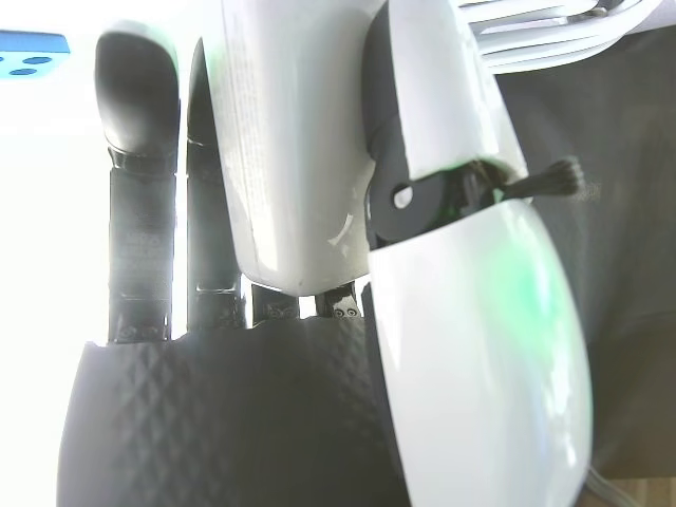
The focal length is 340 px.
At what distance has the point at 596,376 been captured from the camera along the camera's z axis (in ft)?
2.42

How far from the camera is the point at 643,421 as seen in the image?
71.3 centimetres
